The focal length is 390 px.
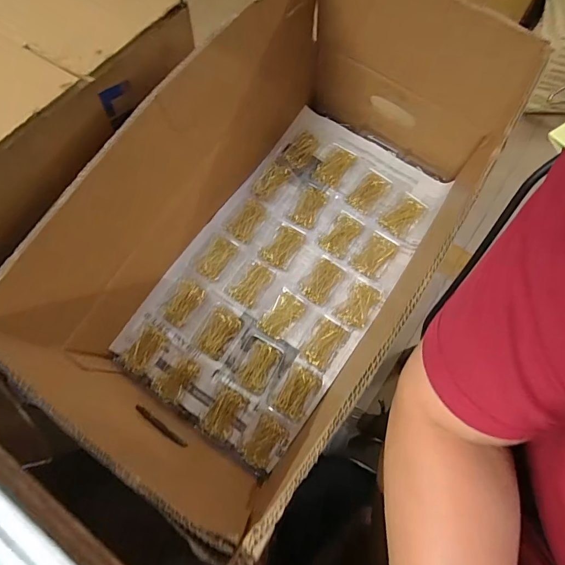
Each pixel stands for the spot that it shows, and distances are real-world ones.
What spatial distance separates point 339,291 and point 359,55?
0.38 metres

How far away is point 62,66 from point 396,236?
519mm

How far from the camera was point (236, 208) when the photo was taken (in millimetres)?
687

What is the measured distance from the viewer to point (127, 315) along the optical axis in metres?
0.62

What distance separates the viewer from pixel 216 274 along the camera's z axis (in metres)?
0.66

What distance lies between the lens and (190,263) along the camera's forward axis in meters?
0.65

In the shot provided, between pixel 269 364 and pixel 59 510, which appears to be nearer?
pixel 59 510

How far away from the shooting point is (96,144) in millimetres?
557

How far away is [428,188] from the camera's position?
689 millimetres

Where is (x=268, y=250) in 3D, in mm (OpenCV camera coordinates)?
(-23, -55, 657)

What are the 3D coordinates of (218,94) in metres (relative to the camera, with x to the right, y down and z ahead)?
(-0.090, -0.267, 0.551)

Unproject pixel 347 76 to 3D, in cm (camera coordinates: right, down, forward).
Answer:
(11.3, -35.5, 66.2)

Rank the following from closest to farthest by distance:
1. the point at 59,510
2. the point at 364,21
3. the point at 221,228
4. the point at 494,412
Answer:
the point at 494,412 → the point at 59,510 → the point at 364,21 → the point at 221,228

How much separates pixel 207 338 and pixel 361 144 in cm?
44.1

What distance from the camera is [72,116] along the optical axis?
0.51 m

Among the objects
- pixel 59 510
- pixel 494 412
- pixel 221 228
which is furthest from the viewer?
pixel 221 228

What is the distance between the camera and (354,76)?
25.68 inches

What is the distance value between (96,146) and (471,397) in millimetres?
564

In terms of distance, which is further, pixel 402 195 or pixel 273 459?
pixel 402 195

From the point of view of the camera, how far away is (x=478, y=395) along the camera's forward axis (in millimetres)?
210

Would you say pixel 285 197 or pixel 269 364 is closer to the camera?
pixel 269 364

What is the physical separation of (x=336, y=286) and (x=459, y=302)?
0.44 meters

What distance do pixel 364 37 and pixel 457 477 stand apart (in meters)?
0.59
